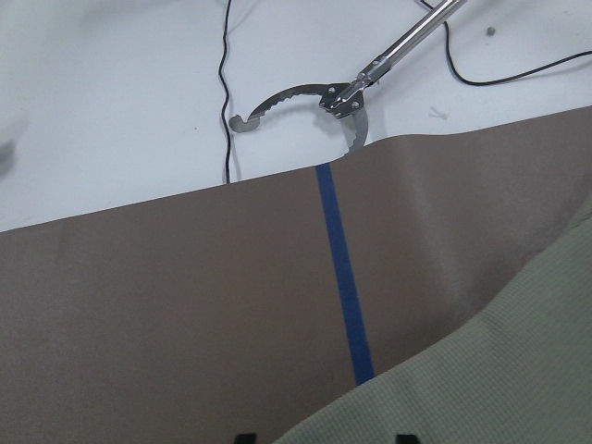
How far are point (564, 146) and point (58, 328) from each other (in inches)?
13.30

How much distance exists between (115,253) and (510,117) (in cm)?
38.3

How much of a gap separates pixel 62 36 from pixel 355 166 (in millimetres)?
598

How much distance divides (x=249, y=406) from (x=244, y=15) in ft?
1.798

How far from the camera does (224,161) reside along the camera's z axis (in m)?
0.459

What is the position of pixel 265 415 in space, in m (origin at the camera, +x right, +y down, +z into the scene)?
(-0.016, 0.097, 0.218)

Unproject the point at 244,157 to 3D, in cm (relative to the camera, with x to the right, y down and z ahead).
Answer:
(-5.5, -7.1, 45.6)

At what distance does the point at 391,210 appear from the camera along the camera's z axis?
0.269 metres

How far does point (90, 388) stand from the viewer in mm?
242

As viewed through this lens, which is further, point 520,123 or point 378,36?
point 378,36

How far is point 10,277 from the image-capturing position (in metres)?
0.295

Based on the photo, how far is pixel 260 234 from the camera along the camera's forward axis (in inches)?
10.93

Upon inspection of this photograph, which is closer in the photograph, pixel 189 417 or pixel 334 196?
pixel 189 417

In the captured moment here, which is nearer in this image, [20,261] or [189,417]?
[189,417]

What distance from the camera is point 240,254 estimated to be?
0.272 m

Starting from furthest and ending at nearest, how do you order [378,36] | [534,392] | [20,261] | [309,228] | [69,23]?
1. [69,23]
2. [378,36]
3. [20,261]
4. [309,228]
5. [534,392]

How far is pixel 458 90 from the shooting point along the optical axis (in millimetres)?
459

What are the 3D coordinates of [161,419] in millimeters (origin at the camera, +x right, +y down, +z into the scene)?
(-71, 103, 226)

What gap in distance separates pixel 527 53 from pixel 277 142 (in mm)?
293

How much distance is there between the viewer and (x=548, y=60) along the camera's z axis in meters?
0.461

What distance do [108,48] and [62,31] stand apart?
4.58 inches

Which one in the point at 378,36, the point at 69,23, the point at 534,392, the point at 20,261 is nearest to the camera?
the point at 534,392

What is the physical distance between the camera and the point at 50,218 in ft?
1.489
